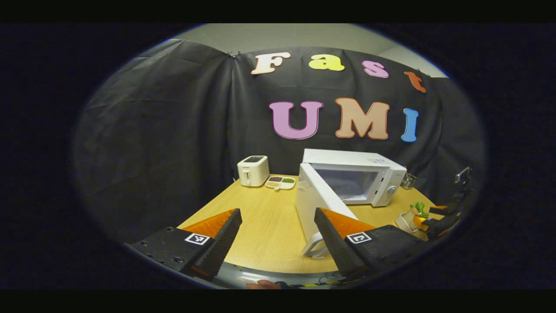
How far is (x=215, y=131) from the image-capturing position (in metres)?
0.804

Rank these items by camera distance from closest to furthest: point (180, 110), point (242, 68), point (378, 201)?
point (378, 201), point (180, 110), point (242, 68)

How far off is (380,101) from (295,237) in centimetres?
90.8

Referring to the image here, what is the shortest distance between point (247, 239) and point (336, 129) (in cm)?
74.0

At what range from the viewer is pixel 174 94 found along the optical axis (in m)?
0.494

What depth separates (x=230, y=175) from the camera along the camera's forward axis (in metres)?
0.983

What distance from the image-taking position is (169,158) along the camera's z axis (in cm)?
55.9

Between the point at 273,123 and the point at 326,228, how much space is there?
759 mm

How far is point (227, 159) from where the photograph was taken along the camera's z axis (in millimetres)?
948

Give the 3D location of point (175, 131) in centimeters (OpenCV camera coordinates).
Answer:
(-52.7, -16.3, 56.3)

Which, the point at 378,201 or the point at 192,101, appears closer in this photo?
the point at 378,201

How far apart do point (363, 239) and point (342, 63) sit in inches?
37.00

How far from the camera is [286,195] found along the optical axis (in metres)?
0.656

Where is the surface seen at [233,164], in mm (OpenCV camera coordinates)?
(-304, 36, 944)

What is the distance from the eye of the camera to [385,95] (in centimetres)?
55.9

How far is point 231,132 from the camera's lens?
0.868 metres

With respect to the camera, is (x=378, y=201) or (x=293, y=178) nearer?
(x=378, y=201)

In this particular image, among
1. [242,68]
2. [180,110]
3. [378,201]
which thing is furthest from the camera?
[242,68]

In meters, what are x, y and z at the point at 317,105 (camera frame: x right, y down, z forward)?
(0.229, -0.343, 0.703)

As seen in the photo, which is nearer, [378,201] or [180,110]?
[378,201]

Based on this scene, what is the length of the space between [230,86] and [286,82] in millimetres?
386

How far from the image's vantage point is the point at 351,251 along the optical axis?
0.060 m

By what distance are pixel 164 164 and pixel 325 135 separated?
0.898 m
